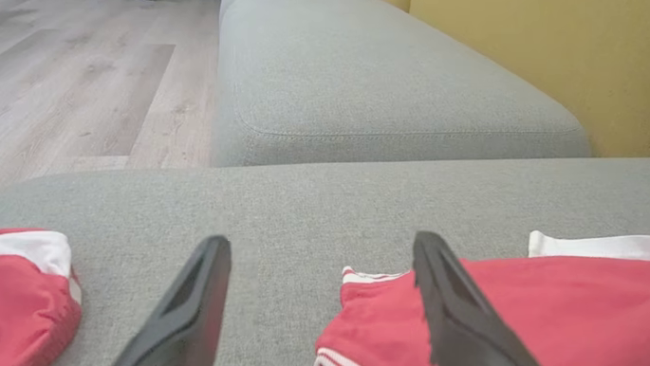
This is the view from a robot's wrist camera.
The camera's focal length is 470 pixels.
From the camera's point of view, how much farther is the surface at (39, 126) than the surface at (249, 64), in cm? Digits only.

55

Distance of the surface at (102, 18) from the lens, in cm? Digits only.

272

How far does the surface at (462, 23) lie from the point of view of this shot, in cm? Digits only.

122

In this image, which is closer: the surface at (20, 117) or the surface at (180, 31)?

surface at (20, 117)

